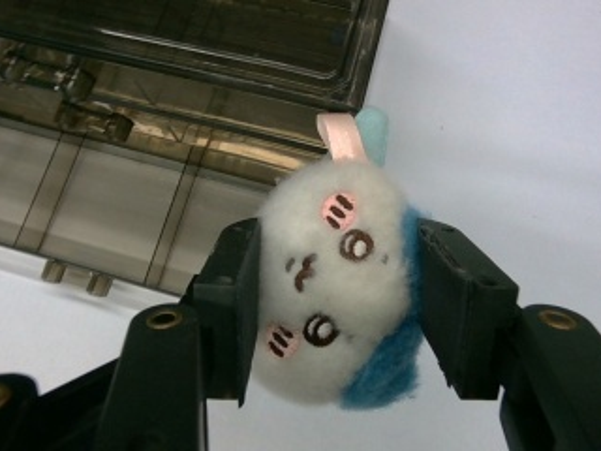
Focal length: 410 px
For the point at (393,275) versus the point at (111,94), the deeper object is the point at (111,94).
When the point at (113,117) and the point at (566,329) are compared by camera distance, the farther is the point at (113,117).
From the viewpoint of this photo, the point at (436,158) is 22.7 cm away.
